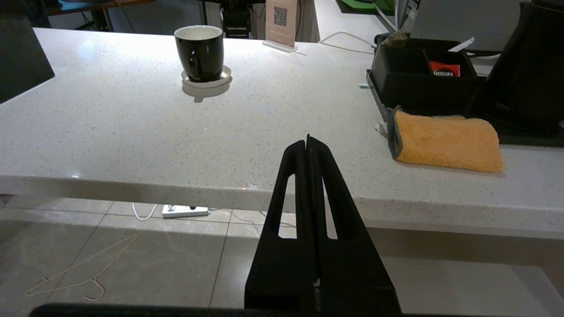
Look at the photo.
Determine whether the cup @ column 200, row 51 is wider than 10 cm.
no
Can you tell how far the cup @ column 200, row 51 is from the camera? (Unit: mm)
It's 514 mm away.
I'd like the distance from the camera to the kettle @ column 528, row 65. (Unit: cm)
Looks like 44.5 cm.
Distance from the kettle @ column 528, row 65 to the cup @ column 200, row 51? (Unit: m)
They're about 0.546 m apart.
